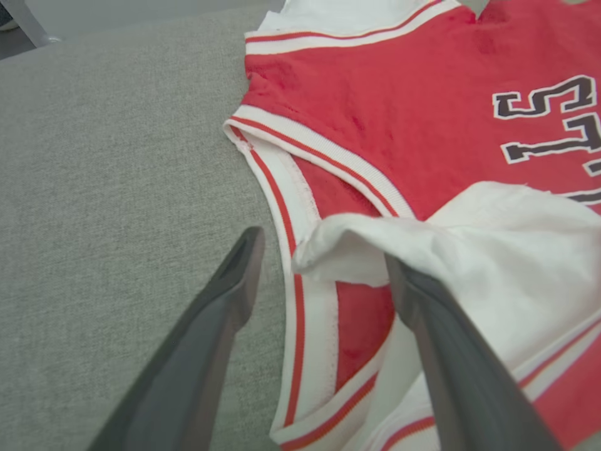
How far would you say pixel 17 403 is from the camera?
125 millimetres

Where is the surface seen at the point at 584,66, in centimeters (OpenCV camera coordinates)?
(17.9, -10.0, 17.5)

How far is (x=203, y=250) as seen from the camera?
0.481 ft

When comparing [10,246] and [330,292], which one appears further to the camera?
[10,246]

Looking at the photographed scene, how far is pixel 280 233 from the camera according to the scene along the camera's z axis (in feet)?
0.480

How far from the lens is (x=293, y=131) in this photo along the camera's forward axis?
0.165 metres

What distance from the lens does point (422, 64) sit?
18.6 centimetres

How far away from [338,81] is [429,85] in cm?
5.6

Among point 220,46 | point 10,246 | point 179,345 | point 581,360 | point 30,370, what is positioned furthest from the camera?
point 220,46

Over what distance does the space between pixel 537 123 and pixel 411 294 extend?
158mm

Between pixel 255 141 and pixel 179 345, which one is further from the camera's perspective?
pixel 255 141

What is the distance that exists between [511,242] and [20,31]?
1.387 meters

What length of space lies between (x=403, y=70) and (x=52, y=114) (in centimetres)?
22.9

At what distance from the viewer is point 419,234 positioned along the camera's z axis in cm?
8.9

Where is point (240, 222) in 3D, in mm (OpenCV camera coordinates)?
(-29, -2, 152)

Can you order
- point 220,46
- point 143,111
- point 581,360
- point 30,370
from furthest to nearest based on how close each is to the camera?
point 220,46, point 143,111, point 30,370, point 581,360

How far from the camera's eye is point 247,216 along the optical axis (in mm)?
153

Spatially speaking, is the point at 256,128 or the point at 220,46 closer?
the point at 256,128

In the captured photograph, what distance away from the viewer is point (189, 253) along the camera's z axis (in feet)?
0.480

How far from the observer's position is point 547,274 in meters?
0.113

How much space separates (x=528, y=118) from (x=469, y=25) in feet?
0.274

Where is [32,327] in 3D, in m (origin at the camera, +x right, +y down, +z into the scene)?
(-0.120, 0.046, 0.137)

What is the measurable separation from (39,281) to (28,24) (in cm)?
51.4
